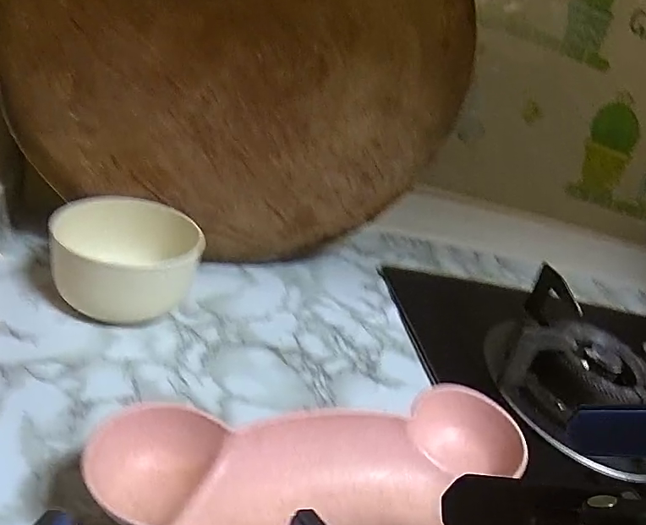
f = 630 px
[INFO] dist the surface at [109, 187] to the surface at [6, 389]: 20 centimetres
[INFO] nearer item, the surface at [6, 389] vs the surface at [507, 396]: the surface at [6, 389]
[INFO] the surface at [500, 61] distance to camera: 66 centimetres
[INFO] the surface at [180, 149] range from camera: 49 centimetres
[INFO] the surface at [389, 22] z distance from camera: 48 centimetres
